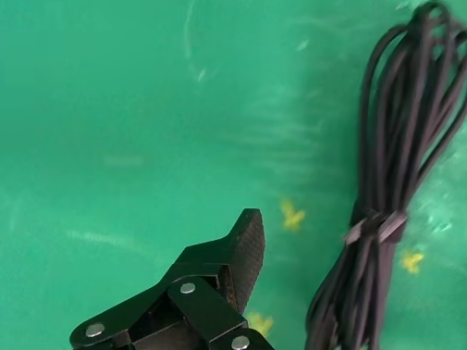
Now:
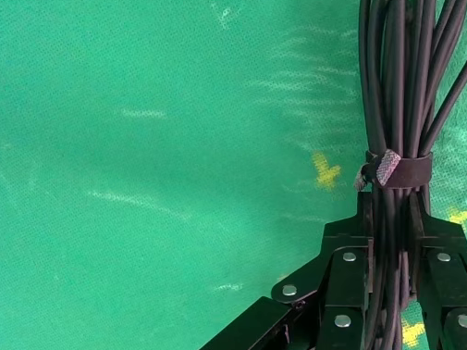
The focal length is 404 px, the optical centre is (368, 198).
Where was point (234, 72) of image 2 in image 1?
[208, 126]
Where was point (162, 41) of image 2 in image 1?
[141, 97]
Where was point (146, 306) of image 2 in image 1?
hidden
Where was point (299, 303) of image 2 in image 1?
on the gripper
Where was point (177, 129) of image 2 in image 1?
[153, 176]
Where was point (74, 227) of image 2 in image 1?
[51, 264]
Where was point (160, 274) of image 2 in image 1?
hidden
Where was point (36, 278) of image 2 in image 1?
[11, 312]
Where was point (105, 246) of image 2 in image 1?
[81, 282]
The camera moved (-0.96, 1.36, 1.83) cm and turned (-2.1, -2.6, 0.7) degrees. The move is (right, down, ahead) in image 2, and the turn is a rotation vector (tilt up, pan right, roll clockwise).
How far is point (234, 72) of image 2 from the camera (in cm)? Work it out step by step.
In image 1: (208, 126)
Lens distortion: small
Without the rotation = (208, 126) rotated by (2.1, 2.6, -0.7) degrees = (227, 114)
Shift in y = 114 - 72 = 42 px
Pixels from centre = 114 - 198 = -84 px
Depth = (focal length * move down - pixels from centre * move ahead) / shift = (404 * 1.36 - (-84) * 1.83) / 42 = (549.44 - (-153.72)) / 42 = 703.16 / 42 = 16.7 cm
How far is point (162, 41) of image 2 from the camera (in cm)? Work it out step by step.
In image 1: (141, 97)
Lens distortion: small
Without the rotation = (141, 97) rotated by (2.1, 2.6, -0.7) degrees = (161, 86)
Shift in y = 86 - 41 = 45 px
Pixels from centre = 86 - 198 = -112 px
Depth = (focal length * move down - pixels from centre * move ahead) / shift = (404 * 1.36 - (-112) * 1.83) / 45 = (549.44 - (-204.96)) / 45 = 754.4 / 45 = 16.8 cm
